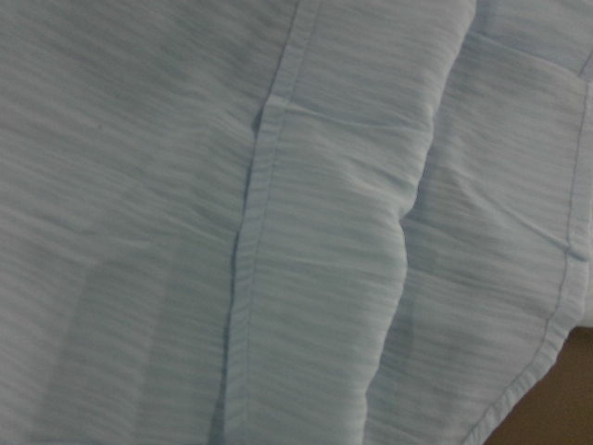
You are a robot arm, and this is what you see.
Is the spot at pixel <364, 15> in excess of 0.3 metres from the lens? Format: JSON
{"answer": false}
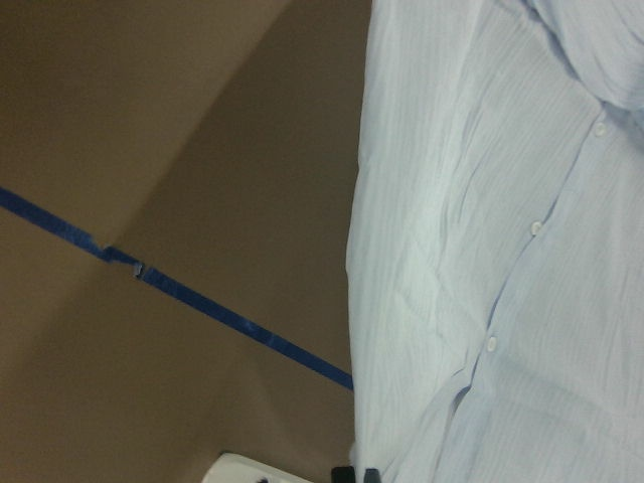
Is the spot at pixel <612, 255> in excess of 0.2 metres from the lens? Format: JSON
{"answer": true}
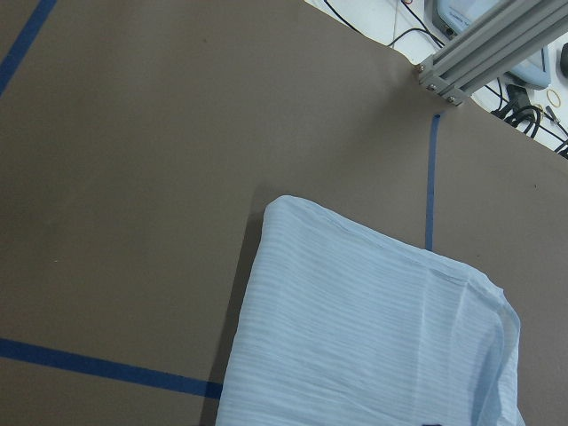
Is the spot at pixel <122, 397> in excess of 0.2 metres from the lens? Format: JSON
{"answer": true}
